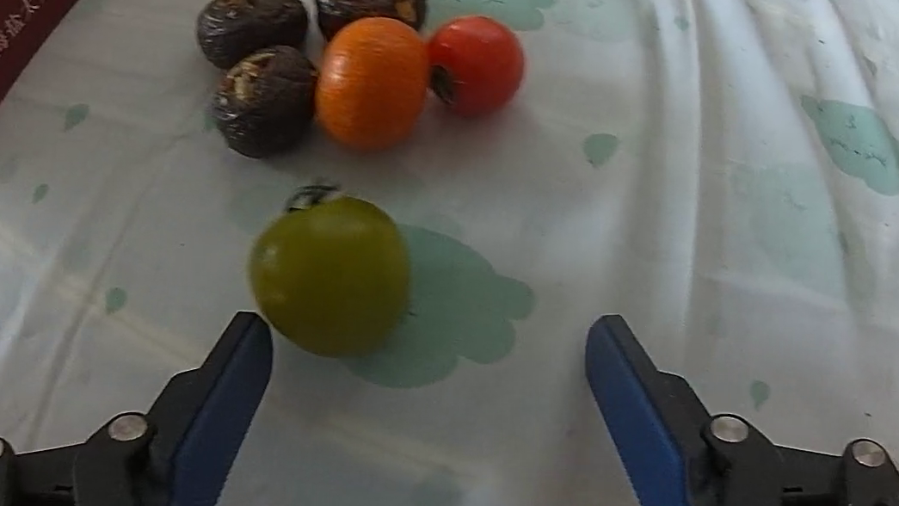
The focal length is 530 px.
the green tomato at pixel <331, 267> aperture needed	3.5cm
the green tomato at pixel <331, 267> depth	10.8cm
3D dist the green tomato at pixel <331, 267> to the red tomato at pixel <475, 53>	7.6cm
